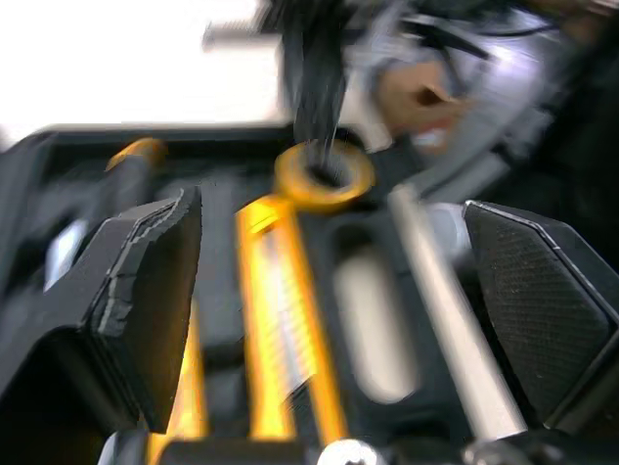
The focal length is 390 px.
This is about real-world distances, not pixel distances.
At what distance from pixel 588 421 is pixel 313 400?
4.30 inches

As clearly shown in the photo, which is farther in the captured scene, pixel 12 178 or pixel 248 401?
pixel 12 178

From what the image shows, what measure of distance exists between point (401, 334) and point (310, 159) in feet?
0.36

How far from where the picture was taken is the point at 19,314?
0.16 m

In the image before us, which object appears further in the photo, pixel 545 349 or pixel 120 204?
pixel 120 204

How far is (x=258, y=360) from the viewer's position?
0.529 feet

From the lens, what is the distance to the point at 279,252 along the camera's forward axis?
0.649 feet

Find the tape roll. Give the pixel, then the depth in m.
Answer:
[288,184], 0.218 m

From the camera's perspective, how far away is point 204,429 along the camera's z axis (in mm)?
144

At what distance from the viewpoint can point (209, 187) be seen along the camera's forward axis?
220 millimetres

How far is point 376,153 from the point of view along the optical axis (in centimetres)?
24.7

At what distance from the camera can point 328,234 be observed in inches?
8.32

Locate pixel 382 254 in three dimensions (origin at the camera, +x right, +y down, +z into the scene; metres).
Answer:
(0.039, 0.011, 0.205)

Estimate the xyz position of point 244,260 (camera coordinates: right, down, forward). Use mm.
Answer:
(-32, 14, 192)

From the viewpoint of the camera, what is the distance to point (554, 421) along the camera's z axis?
0.07m

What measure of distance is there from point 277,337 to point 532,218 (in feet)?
0.39

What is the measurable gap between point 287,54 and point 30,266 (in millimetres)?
163

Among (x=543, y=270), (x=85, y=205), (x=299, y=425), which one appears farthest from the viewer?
(x=85, y=205)
